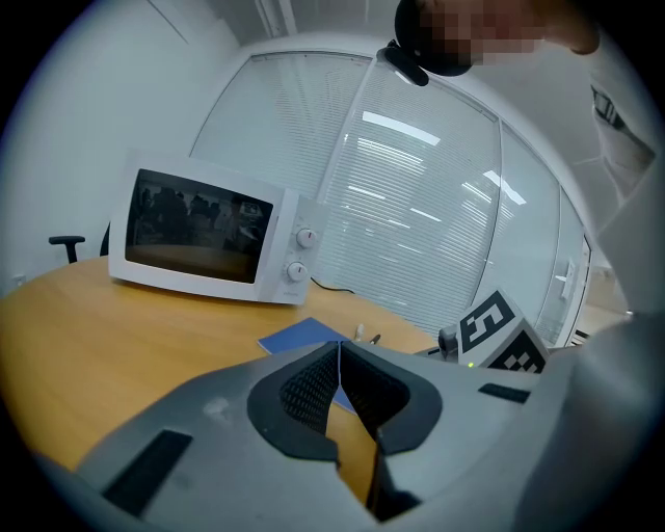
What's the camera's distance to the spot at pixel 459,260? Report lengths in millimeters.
772 mm
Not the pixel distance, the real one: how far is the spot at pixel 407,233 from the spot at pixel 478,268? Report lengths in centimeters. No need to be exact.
54 cm
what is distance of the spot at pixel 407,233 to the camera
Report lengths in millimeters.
775 mm
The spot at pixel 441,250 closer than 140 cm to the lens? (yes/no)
yes
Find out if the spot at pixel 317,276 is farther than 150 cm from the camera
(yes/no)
no
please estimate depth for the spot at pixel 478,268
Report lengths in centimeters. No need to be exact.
77 cm
